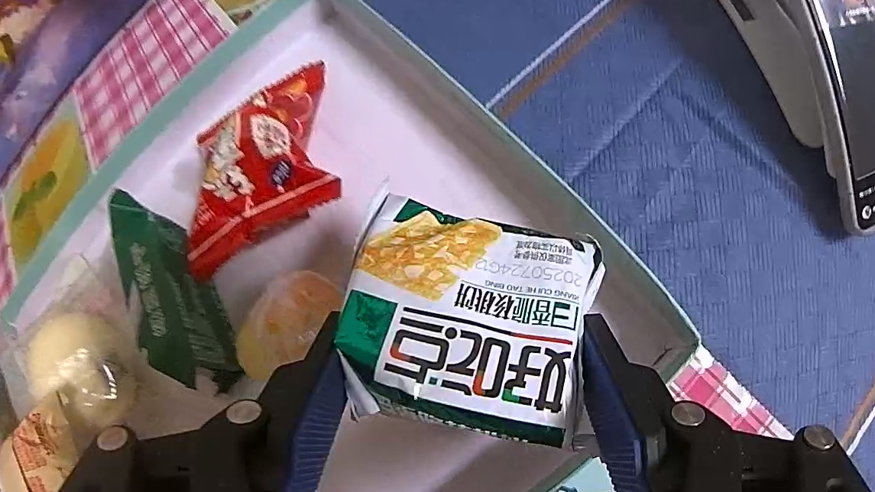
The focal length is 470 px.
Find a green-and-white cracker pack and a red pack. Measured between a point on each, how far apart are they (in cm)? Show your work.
Green-and-white cracker pack: at (461, 315), depth ≈ 10.6 cm
Red pack: at (262, 181), depth ≈ 15.9 cm
Offset across the image ≈ 7.9 cm
Depth offset = 15.9 - 10.6 = 5.3 cm
Distance = √(offset across the image² + depth offset²) = √(7.9² + 5.3²) = 9.5 cm
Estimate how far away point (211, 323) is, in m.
0.16
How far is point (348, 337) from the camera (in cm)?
10.3
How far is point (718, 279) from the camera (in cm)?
15.8
